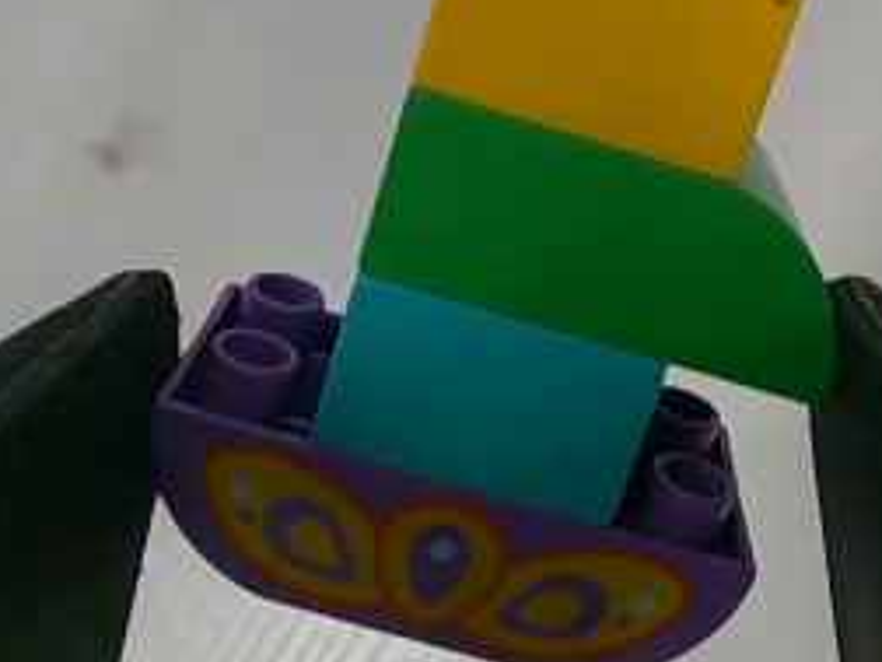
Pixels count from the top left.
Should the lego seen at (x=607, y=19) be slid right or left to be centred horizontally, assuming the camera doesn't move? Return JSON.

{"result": "left"}

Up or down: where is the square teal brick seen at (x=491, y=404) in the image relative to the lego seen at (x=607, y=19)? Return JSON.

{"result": "down"}

